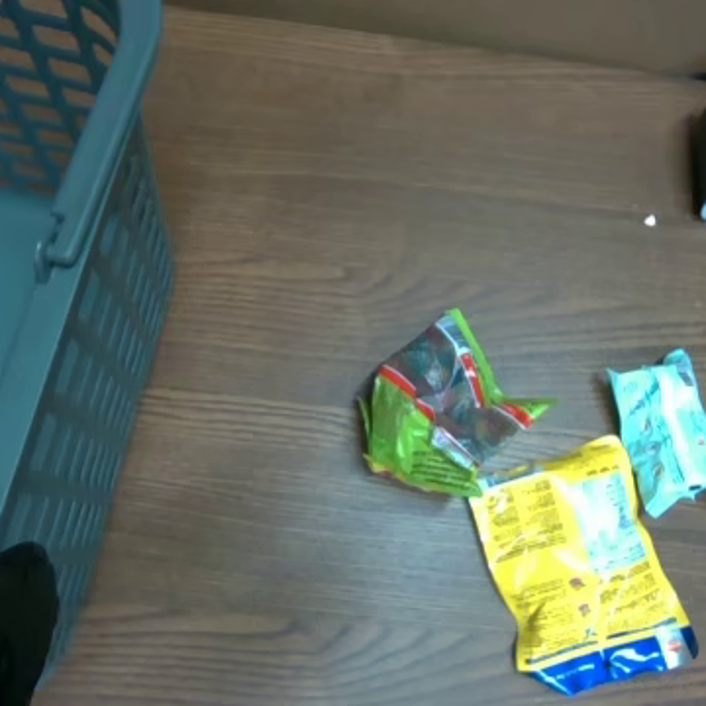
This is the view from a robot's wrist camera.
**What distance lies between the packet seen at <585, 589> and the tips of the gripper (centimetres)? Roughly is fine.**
I estimate 44 centimetres.

